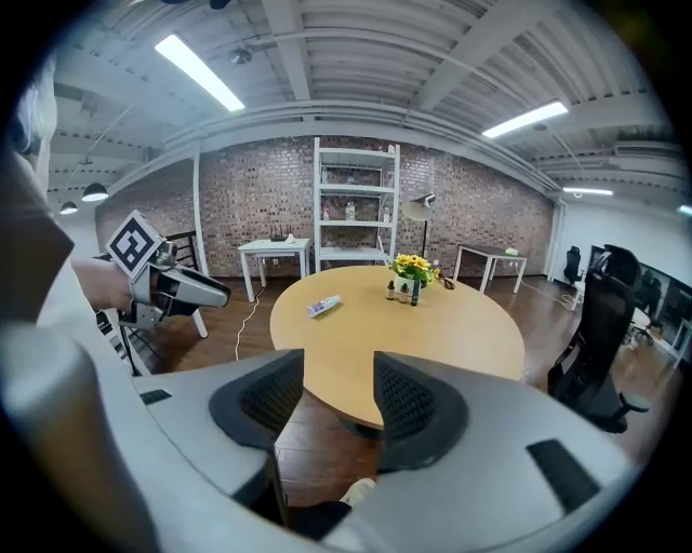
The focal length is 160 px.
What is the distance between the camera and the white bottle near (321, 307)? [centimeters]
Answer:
Depth: 54.8 cm.
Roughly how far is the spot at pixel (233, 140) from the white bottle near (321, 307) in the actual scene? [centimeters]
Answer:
My estimate is 319.5 cm.
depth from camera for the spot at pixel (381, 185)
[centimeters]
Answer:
Depth: 232.1 cm.
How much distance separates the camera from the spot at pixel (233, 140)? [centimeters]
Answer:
Approximately 196.3 cm.
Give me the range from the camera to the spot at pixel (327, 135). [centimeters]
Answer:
It's 209.0 cm away.
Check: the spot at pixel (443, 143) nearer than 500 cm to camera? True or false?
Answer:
True.
